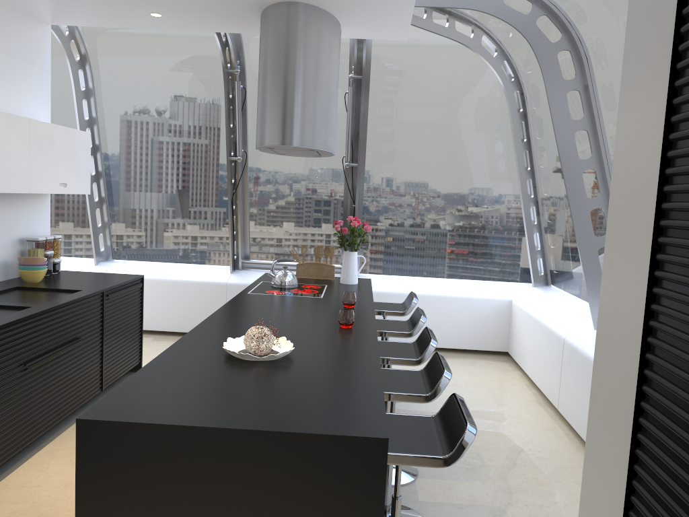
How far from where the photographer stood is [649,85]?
1178 mm

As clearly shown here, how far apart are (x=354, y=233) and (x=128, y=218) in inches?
118

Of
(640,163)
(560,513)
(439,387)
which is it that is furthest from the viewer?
(560,513)

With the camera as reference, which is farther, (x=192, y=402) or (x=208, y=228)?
(x=208, y=228)

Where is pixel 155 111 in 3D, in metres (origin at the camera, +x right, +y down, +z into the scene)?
(-2.00, -1.55, 6.31)

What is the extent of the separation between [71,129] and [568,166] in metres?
3.83

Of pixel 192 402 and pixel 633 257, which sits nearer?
pixel 633 257

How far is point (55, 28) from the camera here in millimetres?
5538

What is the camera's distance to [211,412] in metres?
2.03

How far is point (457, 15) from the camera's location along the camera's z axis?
517 centimetres

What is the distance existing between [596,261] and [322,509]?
3.34m

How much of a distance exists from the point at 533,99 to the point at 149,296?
447 centimetres

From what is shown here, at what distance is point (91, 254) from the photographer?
697cm

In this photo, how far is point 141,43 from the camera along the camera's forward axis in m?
5.94

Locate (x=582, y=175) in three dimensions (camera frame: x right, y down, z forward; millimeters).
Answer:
(1770, -618, 4440)

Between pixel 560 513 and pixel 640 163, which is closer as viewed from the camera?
pixel 640 163

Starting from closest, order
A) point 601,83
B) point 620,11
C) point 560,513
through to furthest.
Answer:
point 560,513, point 620,11, point 601,83

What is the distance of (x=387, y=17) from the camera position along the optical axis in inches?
168

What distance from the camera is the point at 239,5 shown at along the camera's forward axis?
4.16 metres

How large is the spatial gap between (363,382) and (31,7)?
3.96 meters

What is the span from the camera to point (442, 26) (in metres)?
5.09

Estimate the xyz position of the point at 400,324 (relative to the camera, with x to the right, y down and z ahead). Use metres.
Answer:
(0.39, 0.46, 4.19)

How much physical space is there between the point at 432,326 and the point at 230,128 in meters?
2.98
